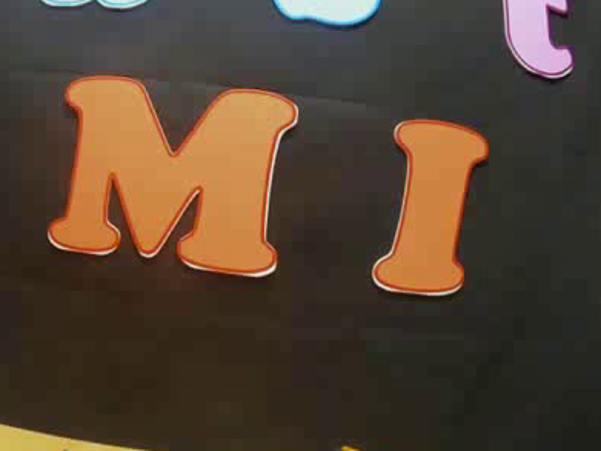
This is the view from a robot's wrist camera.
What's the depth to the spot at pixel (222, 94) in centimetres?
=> 71.5 centimetres
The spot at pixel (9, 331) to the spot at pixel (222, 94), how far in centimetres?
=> 55.0 centimetres
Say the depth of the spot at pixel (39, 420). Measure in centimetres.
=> 69.2 centimetres
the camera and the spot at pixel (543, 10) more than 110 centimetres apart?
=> No
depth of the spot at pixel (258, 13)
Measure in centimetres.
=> 73.6 centimetres
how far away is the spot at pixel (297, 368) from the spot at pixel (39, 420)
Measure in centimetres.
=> 45.4 centimetres
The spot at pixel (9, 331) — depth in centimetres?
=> 68.0 centimetres
